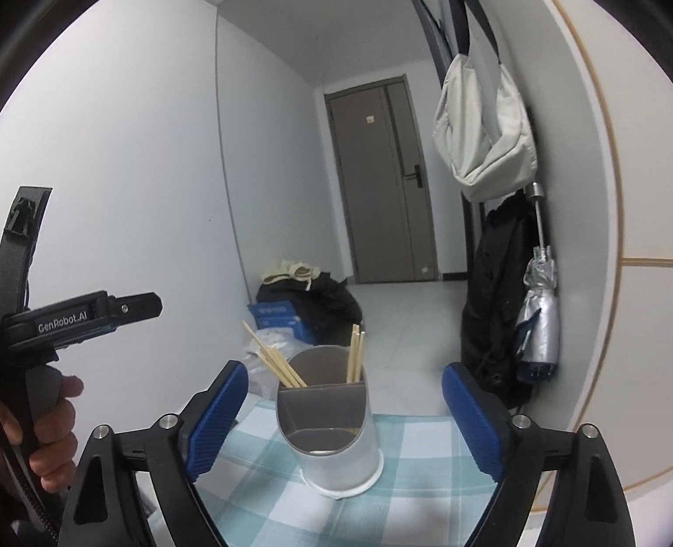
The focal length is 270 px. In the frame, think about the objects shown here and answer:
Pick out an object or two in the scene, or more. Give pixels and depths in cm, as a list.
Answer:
- checked cloth [410,504]: 23.0 cm

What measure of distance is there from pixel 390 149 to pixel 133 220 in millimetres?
2169

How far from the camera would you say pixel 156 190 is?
0.95 m

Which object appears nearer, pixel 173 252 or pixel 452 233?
pixel 173 252

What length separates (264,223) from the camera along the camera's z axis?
1658 mm

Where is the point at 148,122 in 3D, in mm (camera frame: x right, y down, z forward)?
(-852, -692, 860)

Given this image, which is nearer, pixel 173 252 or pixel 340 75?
pixel 173 252

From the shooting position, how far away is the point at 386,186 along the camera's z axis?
2.43 m

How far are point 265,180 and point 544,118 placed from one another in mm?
1647

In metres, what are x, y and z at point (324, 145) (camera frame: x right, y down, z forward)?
(-0.126, -1.277, 2.485)

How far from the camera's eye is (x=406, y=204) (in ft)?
7.87

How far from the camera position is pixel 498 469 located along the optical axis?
0.180ft

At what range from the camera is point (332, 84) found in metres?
2.31

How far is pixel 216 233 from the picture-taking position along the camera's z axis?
4.224 ft

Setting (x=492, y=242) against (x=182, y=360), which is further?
(x=182, y=360)

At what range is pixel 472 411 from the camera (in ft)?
0.26

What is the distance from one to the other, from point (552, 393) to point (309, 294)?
1225mm

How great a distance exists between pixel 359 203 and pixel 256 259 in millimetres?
1366
